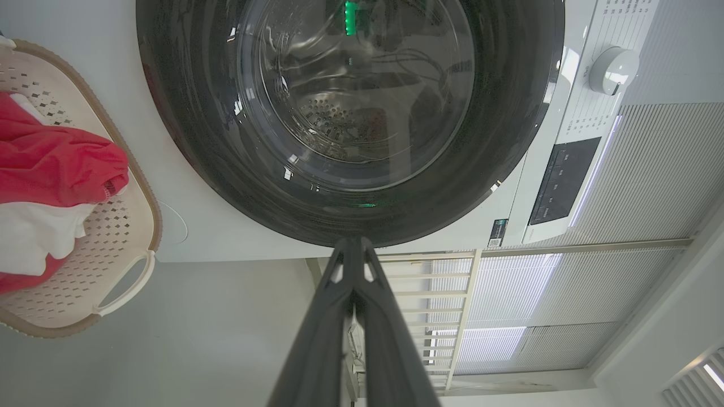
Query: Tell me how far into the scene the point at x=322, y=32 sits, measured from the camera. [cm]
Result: 34.6 centimetres
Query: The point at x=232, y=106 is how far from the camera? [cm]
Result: 38.6 centimetres
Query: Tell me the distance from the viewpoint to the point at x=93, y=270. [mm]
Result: 389 millimetres
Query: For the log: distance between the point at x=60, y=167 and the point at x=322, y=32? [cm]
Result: 34.5 centimetres
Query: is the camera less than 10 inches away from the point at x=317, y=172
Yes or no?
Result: no
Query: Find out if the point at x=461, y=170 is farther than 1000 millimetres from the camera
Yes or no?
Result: no
